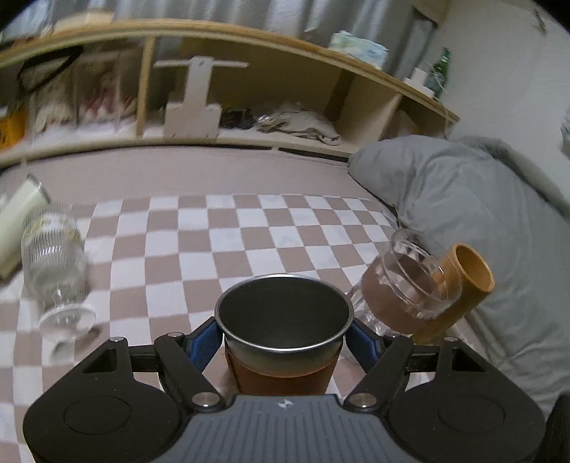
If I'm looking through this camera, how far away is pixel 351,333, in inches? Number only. 5.0
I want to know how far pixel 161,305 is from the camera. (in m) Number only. 0.241
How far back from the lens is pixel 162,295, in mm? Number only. 248
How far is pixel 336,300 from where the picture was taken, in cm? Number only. 14.4
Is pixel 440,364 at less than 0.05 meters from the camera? No
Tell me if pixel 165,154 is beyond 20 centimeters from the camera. Yes
